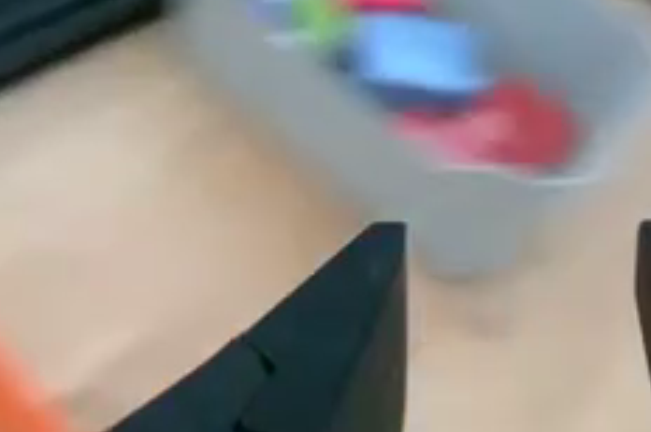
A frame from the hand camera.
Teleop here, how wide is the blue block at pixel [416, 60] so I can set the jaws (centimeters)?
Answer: 6.2 cm
